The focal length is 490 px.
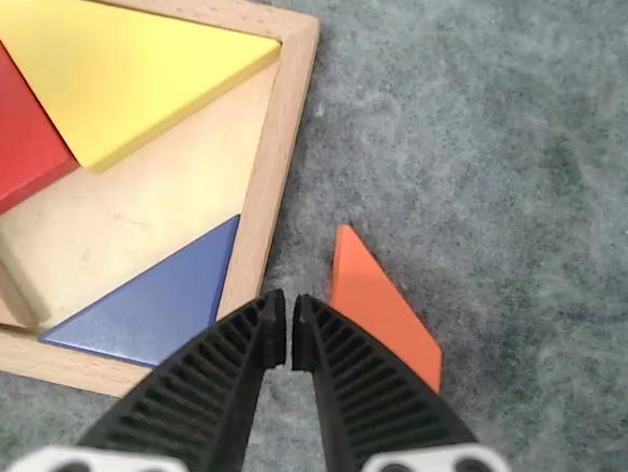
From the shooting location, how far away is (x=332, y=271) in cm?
15.3

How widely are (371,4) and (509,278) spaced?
0.323 ft

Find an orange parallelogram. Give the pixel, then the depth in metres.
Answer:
(385, 306), 0.144 metres

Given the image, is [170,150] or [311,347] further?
[170,150]

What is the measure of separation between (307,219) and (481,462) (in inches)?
3.61

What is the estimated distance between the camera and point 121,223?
151mm

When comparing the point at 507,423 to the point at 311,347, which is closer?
the point at 311,347

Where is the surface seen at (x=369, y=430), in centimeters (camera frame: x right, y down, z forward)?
(1.0, 3.4, 8.6)

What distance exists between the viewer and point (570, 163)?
0.515 feet

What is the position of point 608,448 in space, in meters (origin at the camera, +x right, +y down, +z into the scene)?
(0.090, 0.065, 0.153)

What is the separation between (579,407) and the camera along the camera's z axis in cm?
15.3

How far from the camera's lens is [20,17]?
143 mm

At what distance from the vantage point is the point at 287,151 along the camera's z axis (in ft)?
0.48

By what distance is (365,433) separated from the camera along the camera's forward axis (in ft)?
0.27

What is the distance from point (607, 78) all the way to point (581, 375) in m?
0.10

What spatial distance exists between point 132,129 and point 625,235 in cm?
15.6

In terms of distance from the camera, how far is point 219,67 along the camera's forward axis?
5.71 inches
